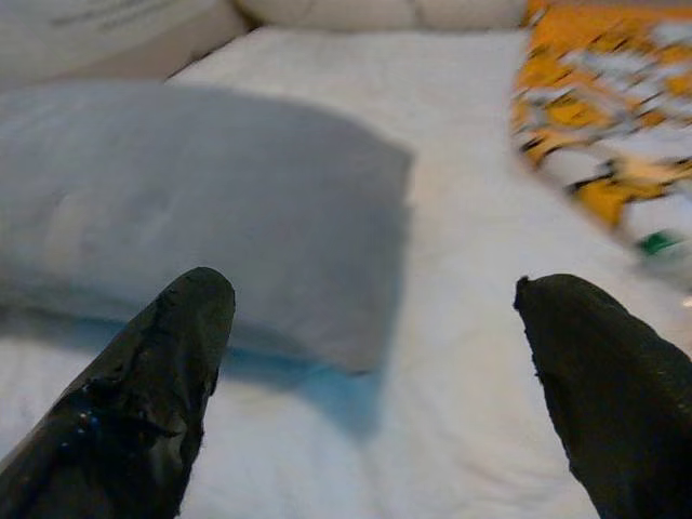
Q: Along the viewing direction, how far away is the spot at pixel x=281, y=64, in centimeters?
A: approximately 85.2 cm
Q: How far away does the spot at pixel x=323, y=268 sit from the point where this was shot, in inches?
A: approximately 10.1 in
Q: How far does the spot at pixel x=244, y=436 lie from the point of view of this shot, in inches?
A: approximately 11.0 in
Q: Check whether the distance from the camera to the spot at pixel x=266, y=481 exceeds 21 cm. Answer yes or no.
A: yes
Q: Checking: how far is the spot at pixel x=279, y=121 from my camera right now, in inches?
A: approximately 12.5 in
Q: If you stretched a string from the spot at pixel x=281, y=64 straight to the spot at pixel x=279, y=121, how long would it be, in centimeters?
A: approximately 60.5 cm
